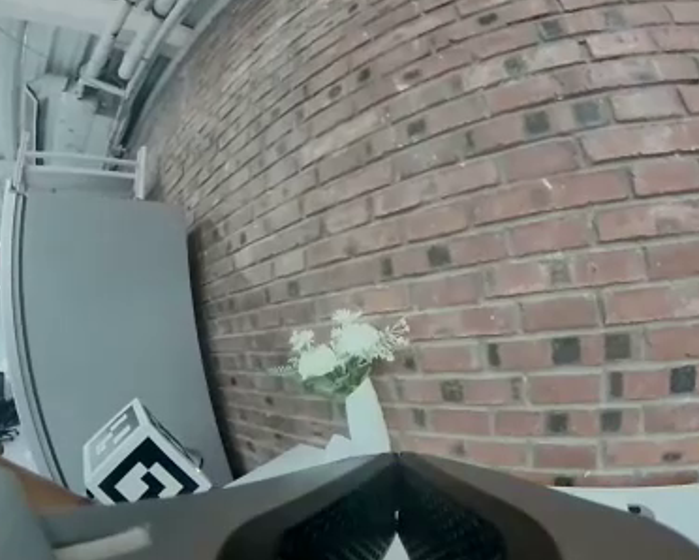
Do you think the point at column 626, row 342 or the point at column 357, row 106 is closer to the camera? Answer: point at column 626, row 342
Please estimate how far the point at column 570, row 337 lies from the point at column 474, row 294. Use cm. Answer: 16.2
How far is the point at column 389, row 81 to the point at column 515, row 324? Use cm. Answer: 51.5
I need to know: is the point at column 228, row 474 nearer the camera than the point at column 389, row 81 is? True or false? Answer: false
